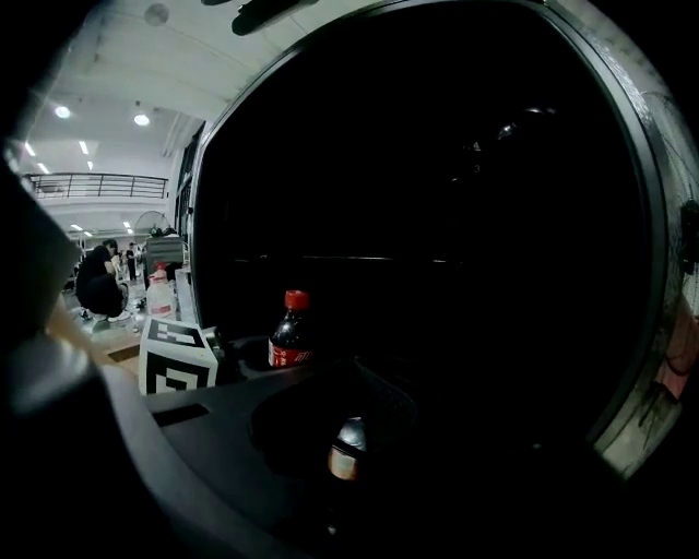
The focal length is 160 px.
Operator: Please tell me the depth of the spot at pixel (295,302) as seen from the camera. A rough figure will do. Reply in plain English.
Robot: Somewhere near 18cm.
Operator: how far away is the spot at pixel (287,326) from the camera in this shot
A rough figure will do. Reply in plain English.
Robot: It's 17cm away.
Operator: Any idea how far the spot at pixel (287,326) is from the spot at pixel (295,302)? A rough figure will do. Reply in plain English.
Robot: Close to 3cm.
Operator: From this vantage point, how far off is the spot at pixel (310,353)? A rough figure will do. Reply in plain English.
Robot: It's 17cm away.
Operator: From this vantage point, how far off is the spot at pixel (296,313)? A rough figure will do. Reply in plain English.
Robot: Around 18cm.
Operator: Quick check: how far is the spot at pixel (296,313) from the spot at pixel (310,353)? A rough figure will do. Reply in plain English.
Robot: It's about 5cm.
